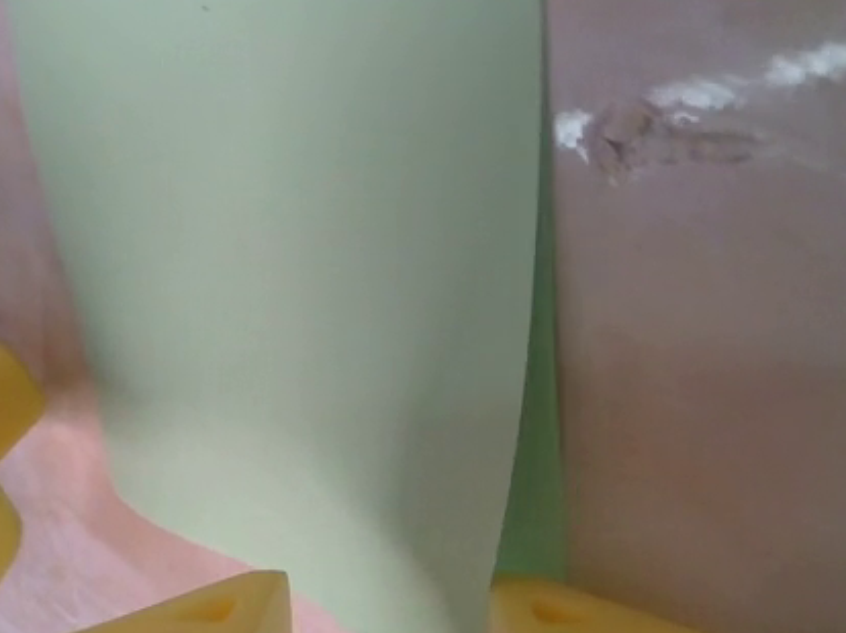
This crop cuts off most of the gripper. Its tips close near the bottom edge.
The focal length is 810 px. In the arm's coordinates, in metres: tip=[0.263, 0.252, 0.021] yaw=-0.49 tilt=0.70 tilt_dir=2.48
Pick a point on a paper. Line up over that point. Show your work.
Paper: at (278, 31)
Going straight down, the gripper lands at: (445, 558)
Error right in the picture ≈ -0.024 m
Error up in the picture ≈ 0.063 m
Picture right, in the arm's axes = (cos(yaw), sin(yaw)) = (cos(-0.49), sin(-0.49)) = (0.882, -0.471)
Picture up, in the arm's axes = (-sin(yaw), cos(yaw)) = (0.471, 0.882)
Move = error right × picture right + error up × picture up = -0.024 × (0.882, -0.471) + 0.063 × (0.471, 0.882) = (0.009, 0.067) m
Goal = tip + move = (0.263, 0.252) + (0.009, 0.067) = (0.272, 0.319) m
Distance to move = √(0.009² + 0.067²) = 0.068 m
Lined up to begin with (within 0.02 m)? 0.068 ≥ 0.02, so no
